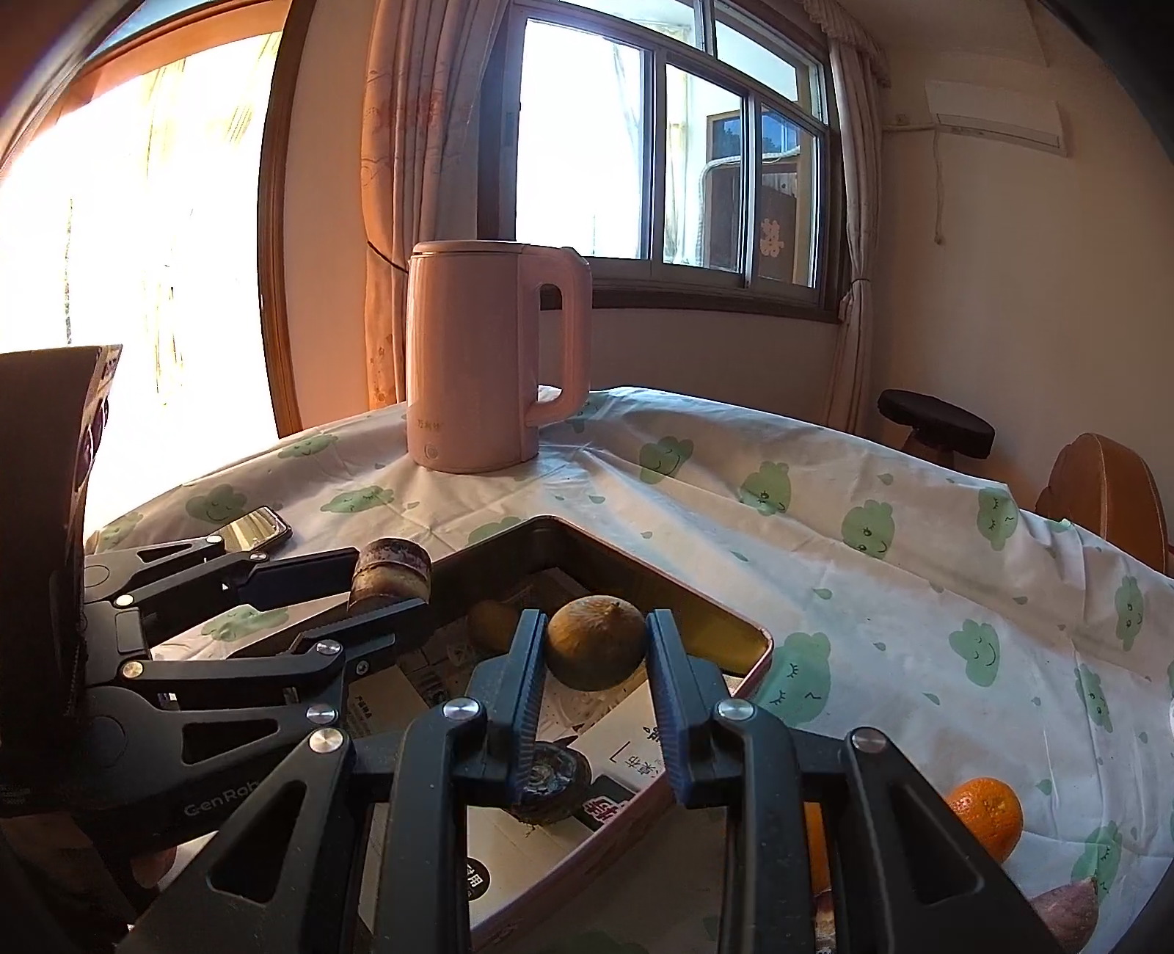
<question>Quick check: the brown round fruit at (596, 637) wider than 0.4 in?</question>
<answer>yes</answer>
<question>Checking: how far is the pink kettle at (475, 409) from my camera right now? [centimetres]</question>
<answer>38.9 cm</answer>
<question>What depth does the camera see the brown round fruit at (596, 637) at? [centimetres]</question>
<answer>10.5 cm</answer>
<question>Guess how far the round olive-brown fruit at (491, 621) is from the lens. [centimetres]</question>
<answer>21.3 cm</answer>
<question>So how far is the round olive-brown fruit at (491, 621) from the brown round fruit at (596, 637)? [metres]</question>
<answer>0.122 m</answer>
